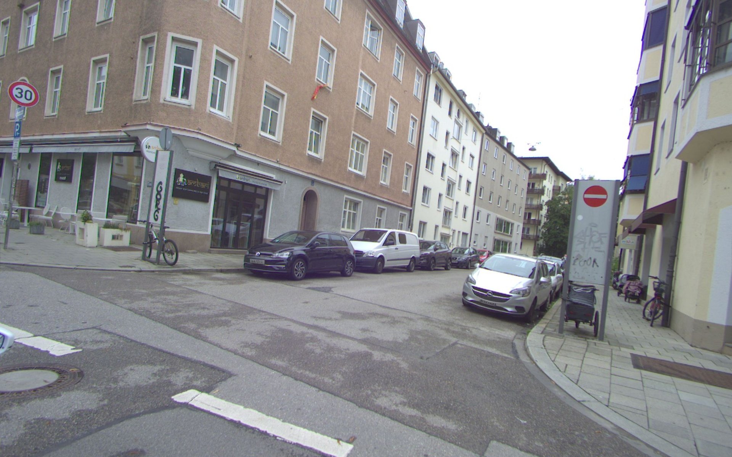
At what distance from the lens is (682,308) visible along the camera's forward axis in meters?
8.51

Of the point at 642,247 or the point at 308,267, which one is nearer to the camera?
the point at 308,267

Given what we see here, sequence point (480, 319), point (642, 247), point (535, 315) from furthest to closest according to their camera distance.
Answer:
point (642, 247) → point (535, 315) → point (480, 319)

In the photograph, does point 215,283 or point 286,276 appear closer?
point 215,283

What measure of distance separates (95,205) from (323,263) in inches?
382

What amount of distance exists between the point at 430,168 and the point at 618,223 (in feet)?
81.8

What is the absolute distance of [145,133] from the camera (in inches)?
481

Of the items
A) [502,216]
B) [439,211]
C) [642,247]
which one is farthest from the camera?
[502,216]

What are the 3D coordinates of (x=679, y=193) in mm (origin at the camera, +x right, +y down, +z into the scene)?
(8619, -1211, 10399)

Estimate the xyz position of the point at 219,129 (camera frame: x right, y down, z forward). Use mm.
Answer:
(-5131, -3644, 13031)

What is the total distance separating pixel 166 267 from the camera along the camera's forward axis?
981 cm

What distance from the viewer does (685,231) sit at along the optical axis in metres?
9.16

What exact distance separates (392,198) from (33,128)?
19301mm

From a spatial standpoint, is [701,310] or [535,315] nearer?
[701,310]

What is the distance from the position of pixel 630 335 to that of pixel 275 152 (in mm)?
13624

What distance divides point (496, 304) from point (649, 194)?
12.5 meters

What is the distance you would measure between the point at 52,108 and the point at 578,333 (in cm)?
2209

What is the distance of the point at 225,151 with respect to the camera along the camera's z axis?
44.3 feet

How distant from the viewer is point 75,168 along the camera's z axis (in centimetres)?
1534

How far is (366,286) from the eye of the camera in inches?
416

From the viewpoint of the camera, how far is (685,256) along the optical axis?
29.0ft

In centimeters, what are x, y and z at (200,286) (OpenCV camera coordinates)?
(-359, 99, 809)

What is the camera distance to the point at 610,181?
7.03 metres
